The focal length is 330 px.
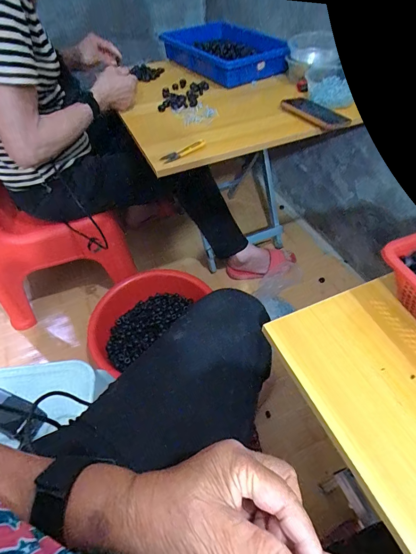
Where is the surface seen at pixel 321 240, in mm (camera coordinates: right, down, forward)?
(419, -133, 1201)

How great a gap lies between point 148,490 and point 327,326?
0.260 meters

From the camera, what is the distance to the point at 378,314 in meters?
0.397

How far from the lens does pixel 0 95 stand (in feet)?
1.829

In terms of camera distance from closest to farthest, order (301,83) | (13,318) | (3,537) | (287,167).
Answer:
(3,537), (301,83), (13,318), (287,167)

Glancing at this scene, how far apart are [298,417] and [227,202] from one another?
90.5 centimetres

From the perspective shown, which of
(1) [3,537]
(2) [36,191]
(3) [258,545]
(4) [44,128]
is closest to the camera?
(1) [3,537]

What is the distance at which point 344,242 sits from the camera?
109.9 centimetres

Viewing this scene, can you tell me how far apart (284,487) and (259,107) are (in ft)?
2.649

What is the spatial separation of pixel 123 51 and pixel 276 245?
1.405 metres

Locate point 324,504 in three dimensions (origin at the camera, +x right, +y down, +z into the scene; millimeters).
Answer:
(240, 471, 671)

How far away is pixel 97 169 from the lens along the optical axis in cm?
81.1

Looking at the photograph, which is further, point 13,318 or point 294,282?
point 13,318

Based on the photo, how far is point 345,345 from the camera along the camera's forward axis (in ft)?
1.214

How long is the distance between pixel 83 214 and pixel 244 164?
649 mm

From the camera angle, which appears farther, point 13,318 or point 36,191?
point 13,318

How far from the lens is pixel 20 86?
0.544 meters

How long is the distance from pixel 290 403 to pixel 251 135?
0.642 meters

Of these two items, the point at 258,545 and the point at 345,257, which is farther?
the point at 345,257

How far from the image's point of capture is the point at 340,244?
1.118 meters

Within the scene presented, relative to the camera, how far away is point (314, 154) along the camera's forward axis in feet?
3.615

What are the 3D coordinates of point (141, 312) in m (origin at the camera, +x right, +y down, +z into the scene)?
(-0.193, 0.103, 0.945)

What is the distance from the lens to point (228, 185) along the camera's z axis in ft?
4.447
